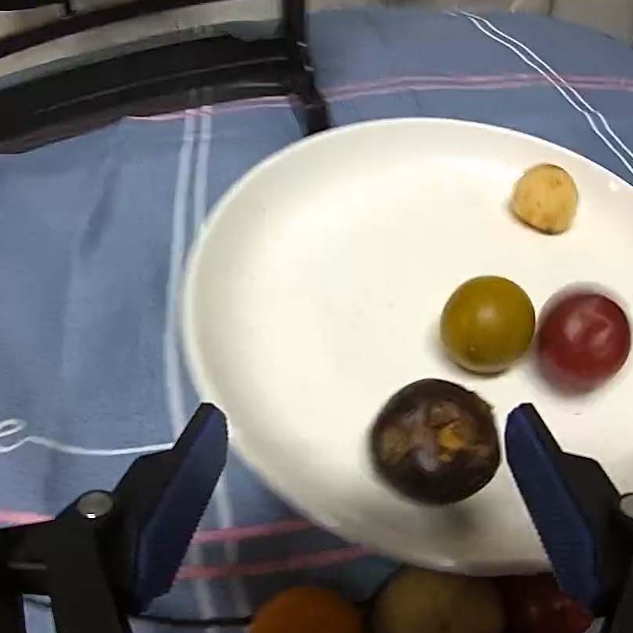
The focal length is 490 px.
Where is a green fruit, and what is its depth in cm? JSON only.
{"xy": [489, 314], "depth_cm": 17.9}
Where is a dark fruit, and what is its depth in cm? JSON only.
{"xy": [432, 442], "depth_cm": 15.1}
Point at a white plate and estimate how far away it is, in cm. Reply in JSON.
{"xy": [322, 275], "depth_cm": 23.4}
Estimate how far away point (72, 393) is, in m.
0.186
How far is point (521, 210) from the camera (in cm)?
26.1
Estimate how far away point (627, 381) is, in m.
0.197
